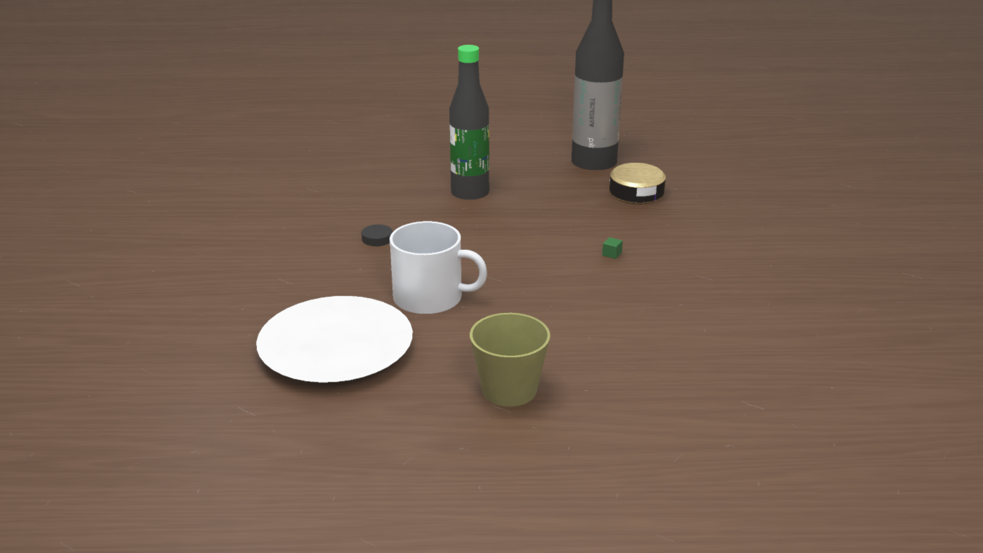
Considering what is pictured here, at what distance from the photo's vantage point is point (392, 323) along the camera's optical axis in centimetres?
129.3

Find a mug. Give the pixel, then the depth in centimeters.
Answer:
(430, 271), 130.5 centimeters

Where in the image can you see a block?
(612, 248)

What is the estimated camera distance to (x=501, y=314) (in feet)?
3.92

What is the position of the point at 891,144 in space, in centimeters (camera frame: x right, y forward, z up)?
(68.9, 180.4, 22.8)

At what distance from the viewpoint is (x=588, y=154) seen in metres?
1.70

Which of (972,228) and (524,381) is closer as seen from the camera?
(524,381)

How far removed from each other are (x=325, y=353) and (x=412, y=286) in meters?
0.14

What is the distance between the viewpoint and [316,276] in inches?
55.74

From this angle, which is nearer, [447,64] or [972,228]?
[972,228]

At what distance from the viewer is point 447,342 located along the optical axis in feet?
4.20

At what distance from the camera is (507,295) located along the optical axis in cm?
137.3

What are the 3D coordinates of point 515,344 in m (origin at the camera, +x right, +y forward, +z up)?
(0.028, 1.205, -0.078)

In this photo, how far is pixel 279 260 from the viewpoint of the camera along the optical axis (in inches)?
57.24

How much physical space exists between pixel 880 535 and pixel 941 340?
0.38 meters

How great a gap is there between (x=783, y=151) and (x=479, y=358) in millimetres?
868

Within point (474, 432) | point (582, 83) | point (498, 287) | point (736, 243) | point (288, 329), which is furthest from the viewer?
point (582, 83)

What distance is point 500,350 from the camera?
3.960 ft

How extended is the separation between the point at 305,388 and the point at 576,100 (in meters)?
0.72
